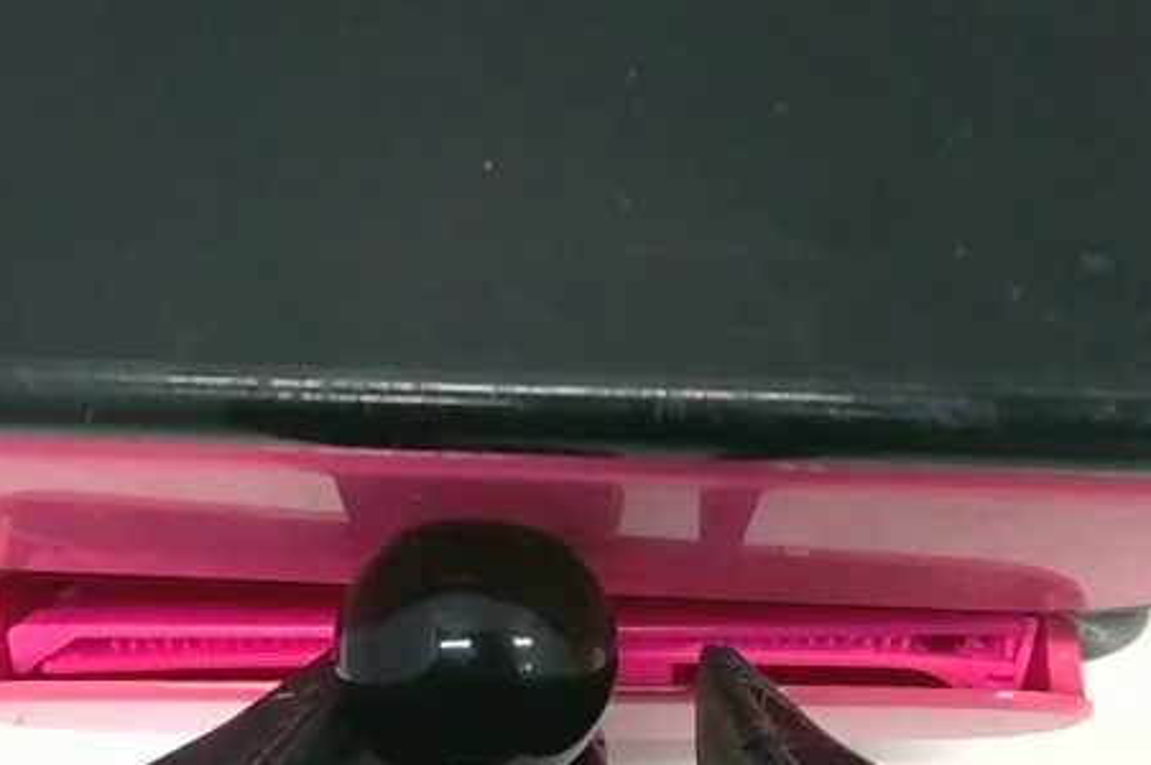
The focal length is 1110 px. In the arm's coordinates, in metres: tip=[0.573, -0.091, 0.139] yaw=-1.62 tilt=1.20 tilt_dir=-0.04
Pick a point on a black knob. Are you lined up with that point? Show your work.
Black knob: at (475, 626)
Spot straight below the gripper: (540, 664)
Offset right in the image: about -0.005 m
Offset up in the image: about -0.004 m
Image right, in the arm's axes = (cos(yaw), sin(yaw)) = (cos(-1.62), sin(-1.62)) = (-0.049, -0.999)
Image up, in the arm's axes = (-sin(yaw), cos(yaw)) = (0.999, -0.049)
Move = offset right * image right + offset up * image up = -0.005 * (-0.049, -0.999) + (-0.004) * (0.999, -0.049) = (-0.004, 0.005) m
Target = tip + move = (0.573, -0.091) + (-0.004, 0.005) = (0.569, -0.086) m
Distance to move = sqrt((-0.004)^2 + 0.005^2) = 0.006 m
Lined up (within 0.02 m)? 0.006 < 0.02, so yes
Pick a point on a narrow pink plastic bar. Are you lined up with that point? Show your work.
Narrow pink plastic bar: at (93, 638)
Spot straight below the gripper: (540, 664)
Offset right in the image: about -0.067 m
Offset up in the image: about 0.005 m
Image right, in the arm's axes = (cos(yaw), sin(yaw)) = (cos(-1.62), sin(-1.62)) = (-0.049, -0.999)
Image up, in the arm's axes = (-sin(yaw), cos(yaw)) = (0.999, -0.049)
Move = offset right * image right + offset up * image up = -0.067 * (-0.049, -0.999) + 0.005 * (0.999, -0.049) = (0.008, 0.067) m
Target = tip + move = (0.573, -0.091) + (0.008, 0.067) = (0.581, -0.024) m
Distance to move = sqrt(0.008^2 + 0.067^2) = 0.067 m
Lined up (within 0.02 m)? 0.067 >= 0.02, so no
